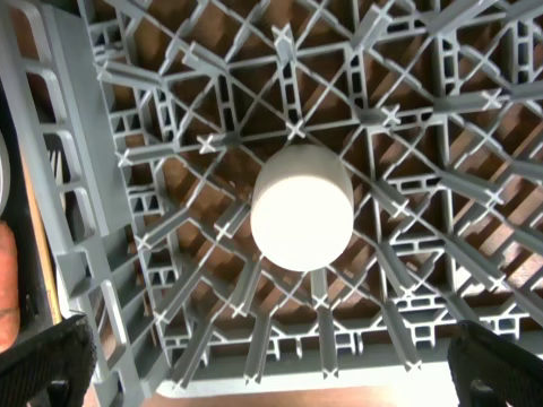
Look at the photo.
To grasp the carrot at (0, 311), the jaws have to slide left.
Looking down the gripper's axis, the fingertips are behind the carrot at (0, 311) by 7.5 inches.
